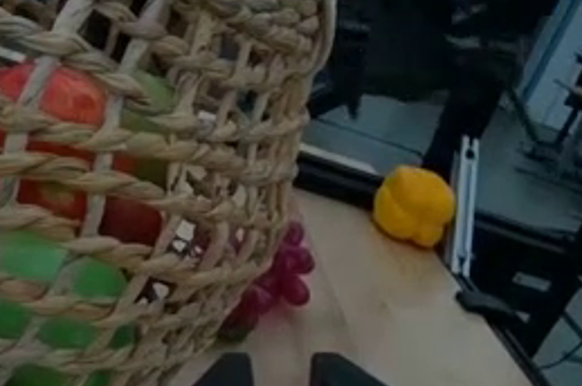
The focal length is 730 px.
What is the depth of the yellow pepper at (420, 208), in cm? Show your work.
Real span ≈ 7.5 cm
Opposite edges: (380, 188), (448, 222)
Span in pixels = √((448 − 380)² + (222 − 188)²) = 76 px
Distance from the camera = focal length × real span ÷ span in pixels = 730 × 7.5 ÷ 76 = 72.0 cm
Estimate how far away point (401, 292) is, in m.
0.595
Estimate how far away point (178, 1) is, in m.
0.232
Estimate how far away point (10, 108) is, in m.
0.190
